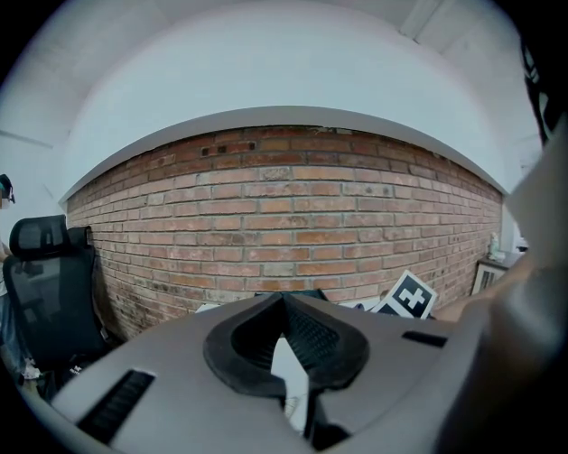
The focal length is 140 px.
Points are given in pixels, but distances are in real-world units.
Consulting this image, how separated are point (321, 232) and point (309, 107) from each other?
41.2 cm

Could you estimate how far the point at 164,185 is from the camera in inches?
18.65

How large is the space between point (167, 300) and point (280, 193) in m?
0.732

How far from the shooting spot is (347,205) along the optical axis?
1.570 ft

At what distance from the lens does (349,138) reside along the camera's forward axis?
464 mm

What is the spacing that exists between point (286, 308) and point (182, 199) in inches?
23.20

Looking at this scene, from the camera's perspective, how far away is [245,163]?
471mm

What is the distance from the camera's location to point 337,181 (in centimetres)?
47.7

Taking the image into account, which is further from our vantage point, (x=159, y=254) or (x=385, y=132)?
(x=159, y=254)

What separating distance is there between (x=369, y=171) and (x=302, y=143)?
287mm

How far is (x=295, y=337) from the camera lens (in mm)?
86

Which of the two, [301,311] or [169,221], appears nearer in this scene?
[301,311]

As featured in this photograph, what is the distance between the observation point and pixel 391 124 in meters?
0.339

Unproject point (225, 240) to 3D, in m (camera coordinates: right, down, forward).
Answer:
(-0.219, 0.051, 0.483)

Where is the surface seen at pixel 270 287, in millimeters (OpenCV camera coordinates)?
(-51, 230, 490)

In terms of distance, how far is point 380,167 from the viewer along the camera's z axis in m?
0.471

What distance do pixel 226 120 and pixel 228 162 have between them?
0.151 metres

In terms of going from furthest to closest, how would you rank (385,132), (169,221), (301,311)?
(169,221)
(385,132)
(301,311)

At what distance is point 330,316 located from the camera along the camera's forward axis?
0.224 feet

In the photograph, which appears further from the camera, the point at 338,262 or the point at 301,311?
the point at 338,262

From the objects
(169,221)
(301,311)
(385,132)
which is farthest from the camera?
(169,221)

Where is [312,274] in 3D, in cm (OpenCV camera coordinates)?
(10.8, 17.9, 48.8)

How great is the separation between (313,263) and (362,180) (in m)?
0.368
